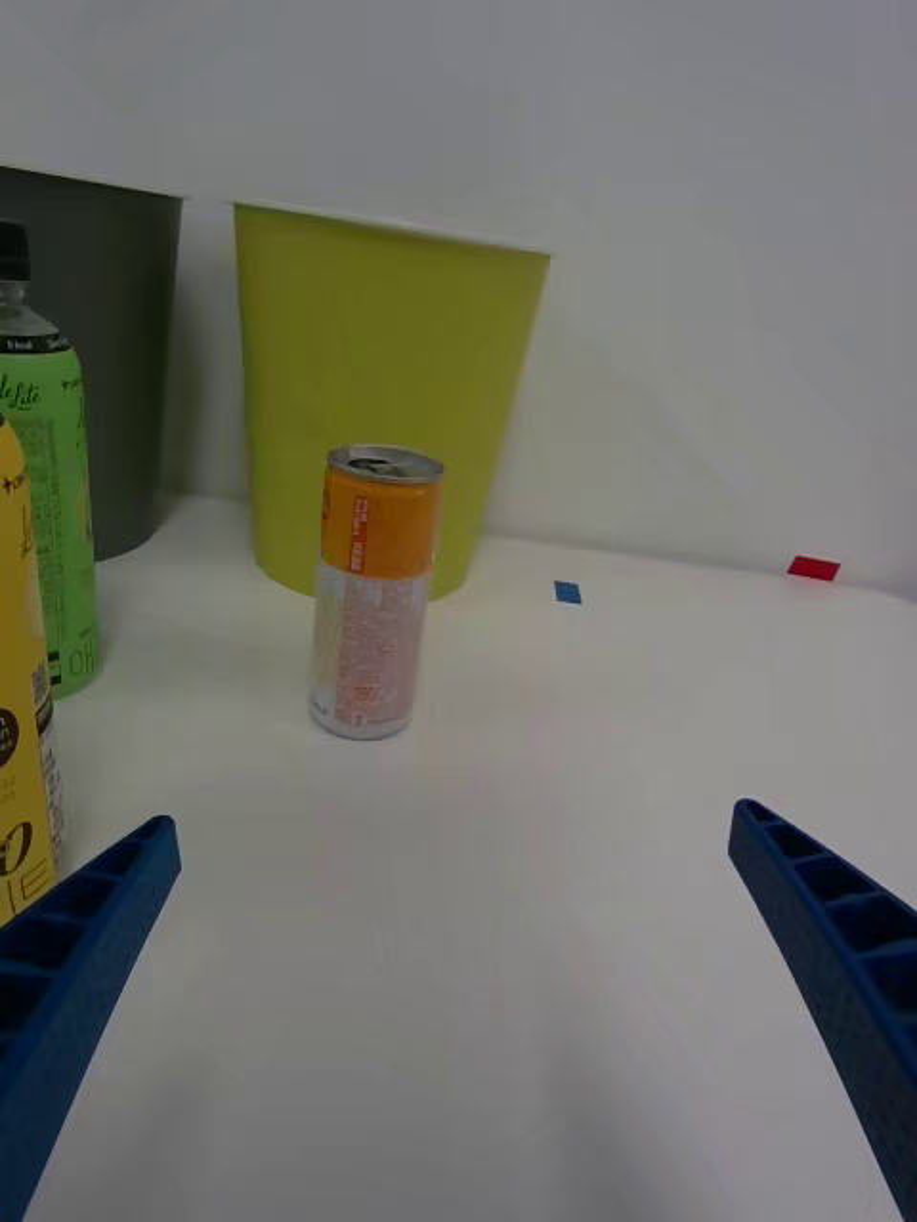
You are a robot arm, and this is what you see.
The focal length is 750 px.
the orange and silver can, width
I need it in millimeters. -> 51
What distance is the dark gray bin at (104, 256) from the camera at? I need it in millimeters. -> 417
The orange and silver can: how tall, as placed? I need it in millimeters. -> 133
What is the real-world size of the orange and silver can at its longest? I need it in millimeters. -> 139
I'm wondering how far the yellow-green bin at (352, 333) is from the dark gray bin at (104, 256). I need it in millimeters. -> 147
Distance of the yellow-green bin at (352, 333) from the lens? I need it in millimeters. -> 417
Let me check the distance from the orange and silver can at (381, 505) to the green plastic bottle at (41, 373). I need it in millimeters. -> 137
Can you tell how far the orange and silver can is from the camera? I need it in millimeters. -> 311
